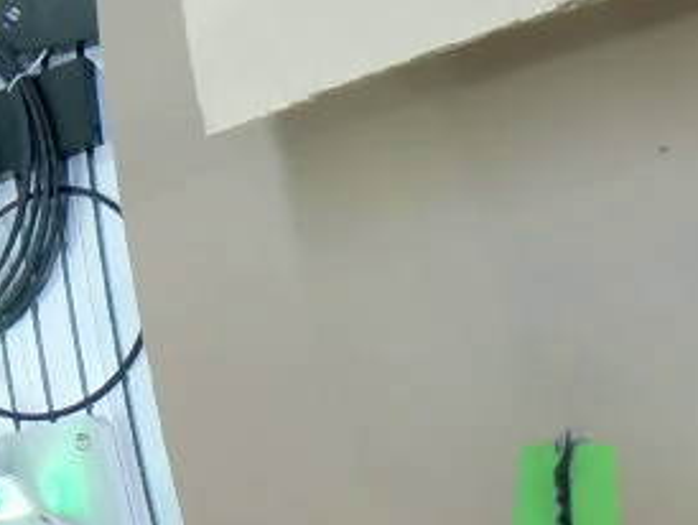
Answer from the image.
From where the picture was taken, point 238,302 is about 0.395 m away.
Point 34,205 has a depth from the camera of 0.585 m.
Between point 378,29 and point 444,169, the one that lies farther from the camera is point 444,169.
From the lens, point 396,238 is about 0.378 m away.
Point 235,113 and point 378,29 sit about 0.051 m from each other.
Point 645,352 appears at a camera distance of 0.345 m.
